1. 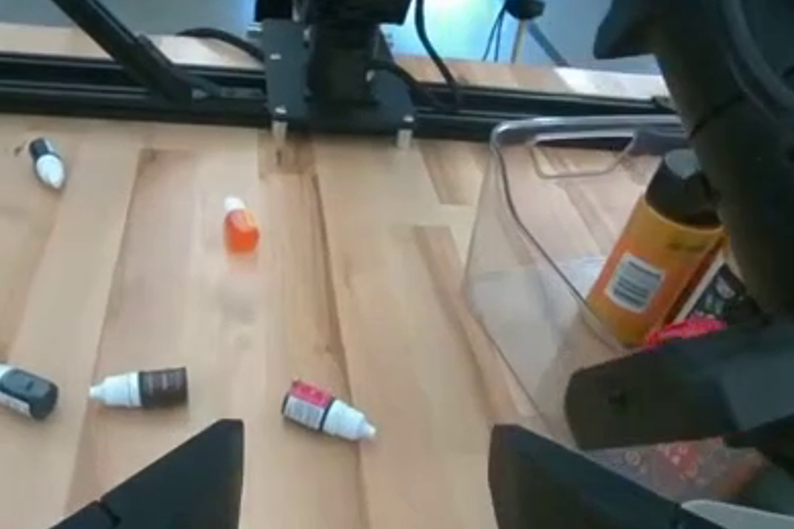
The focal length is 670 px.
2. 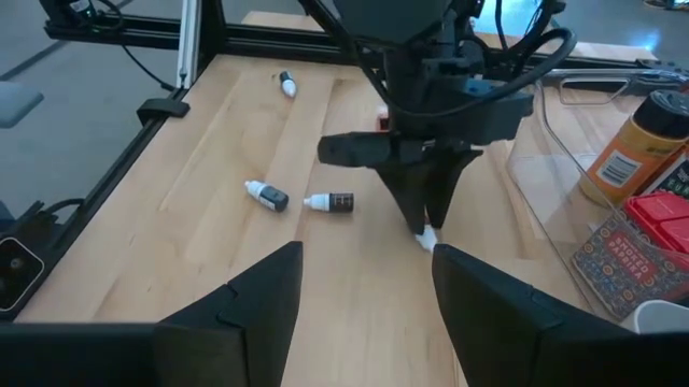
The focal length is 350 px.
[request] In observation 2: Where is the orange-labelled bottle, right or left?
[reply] right
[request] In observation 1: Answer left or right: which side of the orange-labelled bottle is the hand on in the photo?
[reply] right
